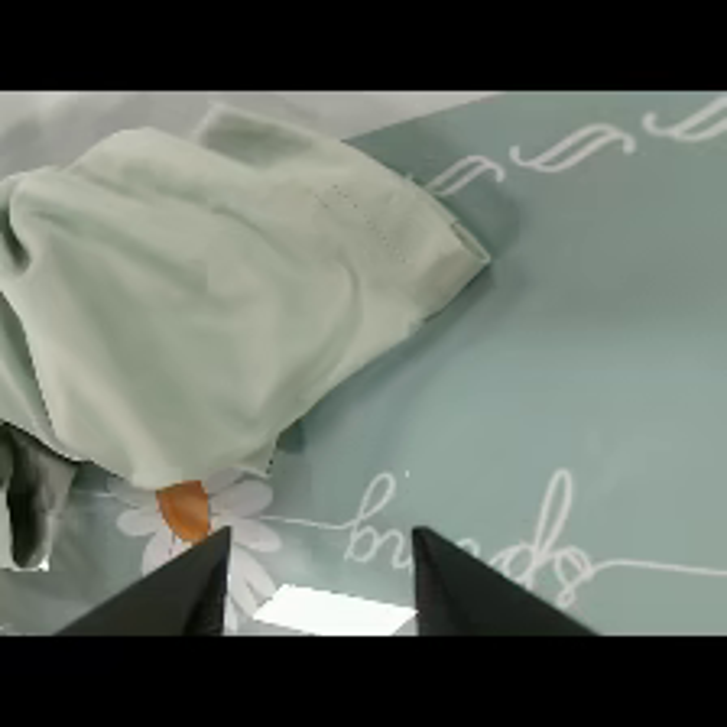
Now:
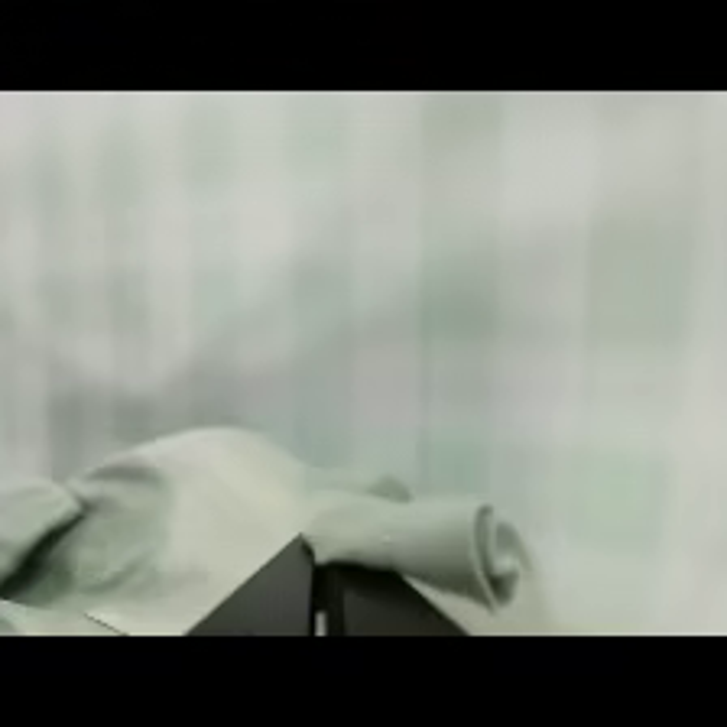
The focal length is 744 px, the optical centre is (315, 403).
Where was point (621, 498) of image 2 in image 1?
out of view
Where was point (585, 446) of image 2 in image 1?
out of view
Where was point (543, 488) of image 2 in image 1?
out of view
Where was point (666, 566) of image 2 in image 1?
out of view
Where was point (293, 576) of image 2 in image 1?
on the gripper
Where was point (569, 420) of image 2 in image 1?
out of view
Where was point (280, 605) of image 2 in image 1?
on the gripper
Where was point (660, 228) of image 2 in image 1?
out of view
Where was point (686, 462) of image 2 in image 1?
out of view
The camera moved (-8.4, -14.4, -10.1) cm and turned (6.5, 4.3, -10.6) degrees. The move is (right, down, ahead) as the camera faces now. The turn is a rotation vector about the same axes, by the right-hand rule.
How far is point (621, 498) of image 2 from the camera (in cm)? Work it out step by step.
Match in image 1: out of view, so can't triangulate
Depth by eye ≈ 32.0 cm
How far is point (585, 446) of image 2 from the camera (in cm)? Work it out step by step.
Match in image 1: out of view, so can't triangulate
Depth by eye ≈ 32.5 cm
